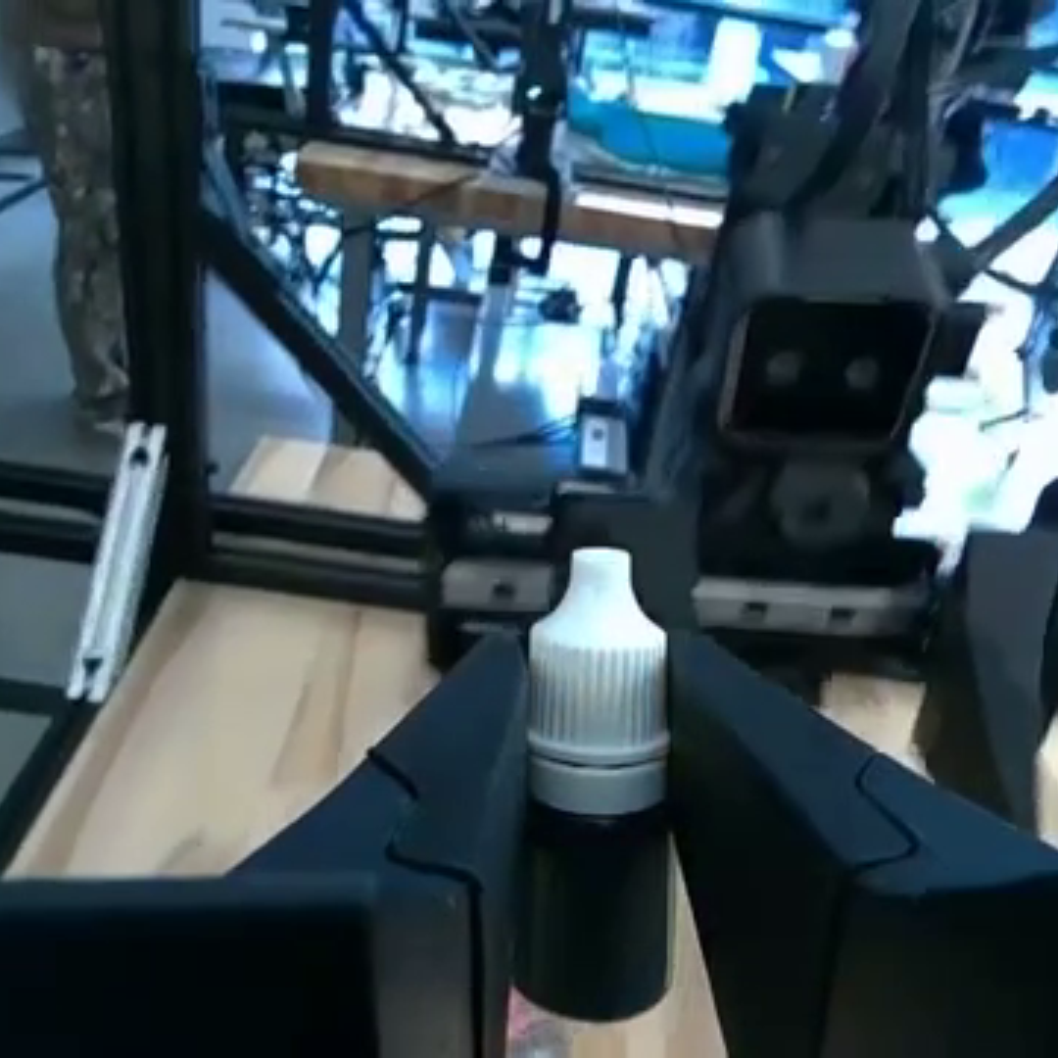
the white cap located at <595, 645> end-to-end length (cm):
3
the small bottle located at <595, 886> camera depth (cm):
9
the white cap located at <595, 645> observed depth (cm):
9
